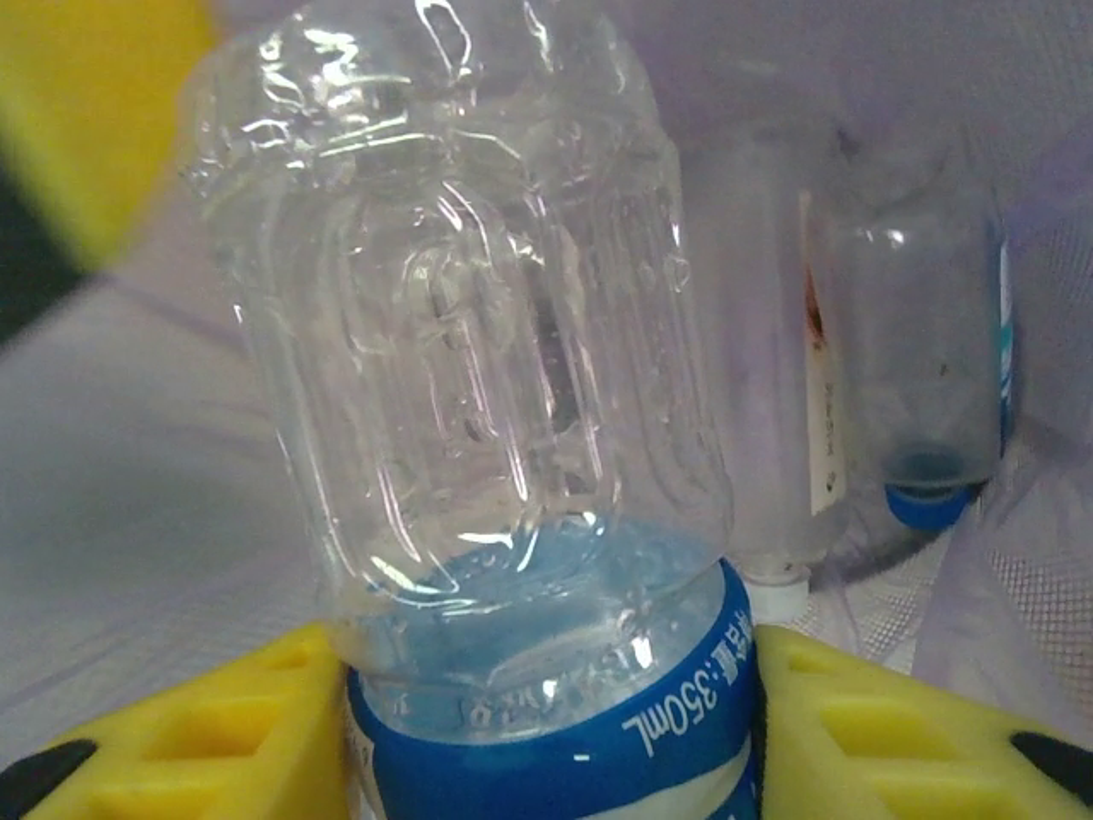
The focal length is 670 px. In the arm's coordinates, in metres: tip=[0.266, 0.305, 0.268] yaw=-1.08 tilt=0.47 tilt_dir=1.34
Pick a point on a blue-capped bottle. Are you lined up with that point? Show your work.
Blue-capped bottle: at (487, 605)
Going straight down, the gripper lands at: (549, 665)
Offset right in the picture ≈ -0.001 m
Offset up in the picture ≈ 0.015 m
Picture right, in the arm's axes = (cos(yaw), sin(yaw)) = (cos(-1.08), sin(-1.08)) = (0.471, -0.882)
Picture up, in the arm's axes = (-sin(yaw), cos(yaw)) = (0.882, 0.471)
Move = offset right × picture right + offset up × picture up = -0.001 × (0.471, -0.882) + 0.015 × (0.882, 0.471) = (0.013, 0.008) m
Target = tip + move = (0.266, 0.305) + (0.013, 0.008) = (0.279, 0.313) m
Distance to move = √(0.013² + 0.008²) = 0.015 m
Lined up (within 0.02 m)? 0.015 < 0.02, so yes
